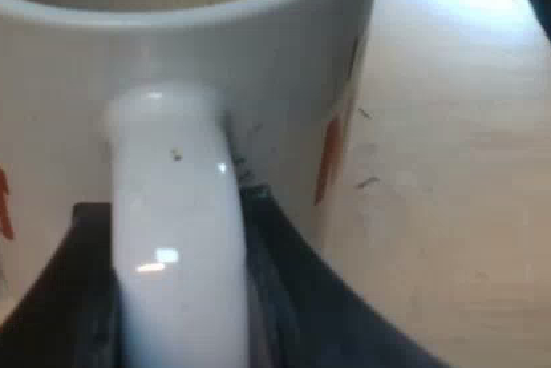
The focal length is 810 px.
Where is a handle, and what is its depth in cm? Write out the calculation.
Position in the image: (171, 190)
Opposite edges: (112, 235), (243, 228)
Size in the image = √((243 − 112)² + (235 − 228)²) = 131 px
Actual size ≈ 1.5 cm
Depth = focal length × actual size ÷ size in the image = 810 × 1.5 ÷ 131 = 9.3 cm
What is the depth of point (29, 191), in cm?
14.0
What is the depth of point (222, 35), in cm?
11.3
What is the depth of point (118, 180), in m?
0.101
